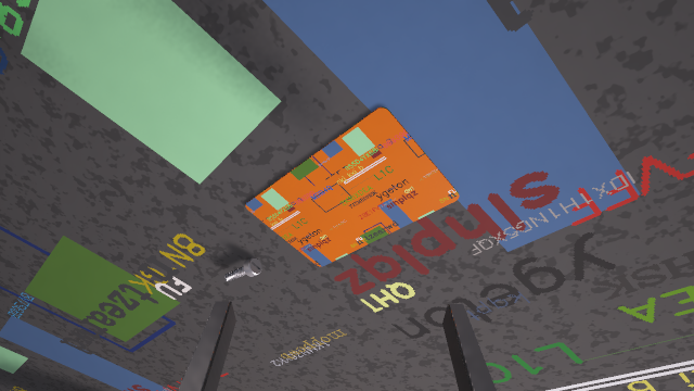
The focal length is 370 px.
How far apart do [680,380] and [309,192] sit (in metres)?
0.249

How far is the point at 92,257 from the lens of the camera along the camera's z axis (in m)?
0.227

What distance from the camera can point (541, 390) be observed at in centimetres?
25.2

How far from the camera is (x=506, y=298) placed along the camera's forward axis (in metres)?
0.196

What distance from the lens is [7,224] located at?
217 mm

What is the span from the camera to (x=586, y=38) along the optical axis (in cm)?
11.3

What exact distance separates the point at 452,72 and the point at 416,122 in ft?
0.072

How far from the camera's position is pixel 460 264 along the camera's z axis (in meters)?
0.185

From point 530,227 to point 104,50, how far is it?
186 mm

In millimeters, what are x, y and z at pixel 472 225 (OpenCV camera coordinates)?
(57, 13, 167)

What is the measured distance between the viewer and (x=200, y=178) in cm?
17.3

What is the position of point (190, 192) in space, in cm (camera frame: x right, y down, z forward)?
(-7.6, -0.1, 17.9)

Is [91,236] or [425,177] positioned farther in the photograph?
[91,236]

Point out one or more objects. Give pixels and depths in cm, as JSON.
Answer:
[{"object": "bolt", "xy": [248, 268], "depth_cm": 19.7}, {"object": "card", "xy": [354, 191], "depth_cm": 16.3}]

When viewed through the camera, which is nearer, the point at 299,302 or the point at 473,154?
the point at 473,154

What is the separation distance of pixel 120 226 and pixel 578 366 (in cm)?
28.1

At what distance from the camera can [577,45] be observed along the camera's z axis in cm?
11.5
